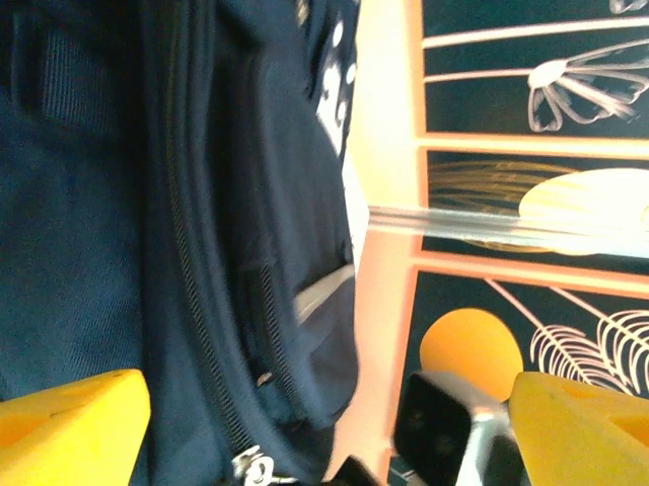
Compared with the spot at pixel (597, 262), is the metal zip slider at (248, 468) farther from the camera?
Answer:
no
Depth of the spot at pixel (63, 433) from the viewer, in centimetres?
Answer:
The spot at pixel (63, 433) lies at roughly 6 centimetres from the camera.
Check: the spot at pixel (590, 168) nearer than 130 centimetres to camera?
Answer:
yes
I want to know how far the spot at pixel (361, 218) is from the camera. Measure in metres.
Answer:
In camera coordinates, the spot at pixel (361, 218) has a depth of 0.75 metres.
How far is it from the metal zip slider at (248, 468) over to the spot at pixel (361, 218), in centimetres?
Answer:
As the crow flies, the metal zip slider at (248, 468) to the spot at pixel (361, 218) is 63 centimetres.
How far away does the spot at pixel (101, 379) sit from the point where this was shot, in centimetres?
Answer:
Along the camera's viewing axis, the spot at pixel (101, 379) is 8 centimetres out.
